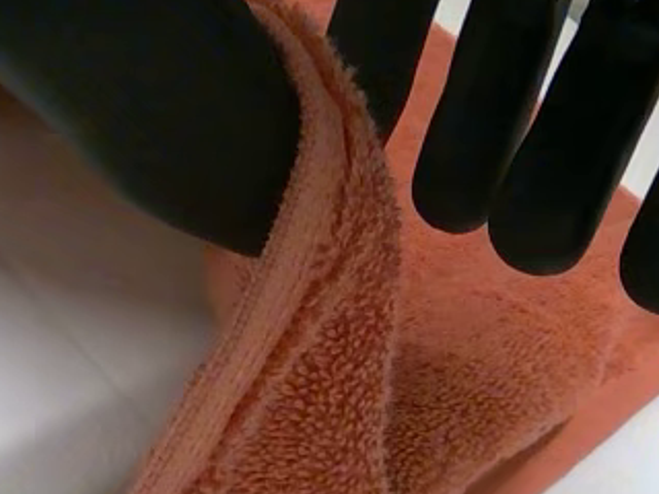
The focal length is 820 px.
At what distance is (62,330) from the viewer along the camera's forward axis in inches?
8.10

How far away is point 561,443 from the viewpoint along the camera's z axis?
25.5cm

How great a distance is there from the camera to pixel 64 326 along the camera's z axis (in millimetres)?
207

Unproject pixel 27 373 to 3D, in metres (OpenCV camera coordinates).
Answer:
(-0.069, 0.029, 0.194)

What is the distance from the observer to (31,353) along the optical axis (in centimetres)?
19.8

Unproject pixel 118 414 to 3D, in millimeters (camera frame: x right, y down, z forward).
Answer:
(-49, 40, 195)

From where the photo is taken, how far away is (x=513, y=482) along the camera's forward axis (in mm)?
235

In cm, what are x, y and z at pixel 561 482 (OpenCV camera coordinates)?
(7.3, 7.4, 24.5)

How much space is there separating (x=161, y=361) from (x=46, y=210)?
0.06 meters

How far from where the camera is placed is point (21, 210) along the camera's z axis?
8.92 inches

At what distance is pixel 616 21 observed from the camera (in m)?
0.12

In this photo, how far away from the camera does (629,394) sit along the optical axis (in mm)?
290

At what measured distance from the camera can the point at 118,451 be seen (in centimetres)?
18.9

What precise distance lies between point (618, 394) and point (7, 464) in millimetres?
206
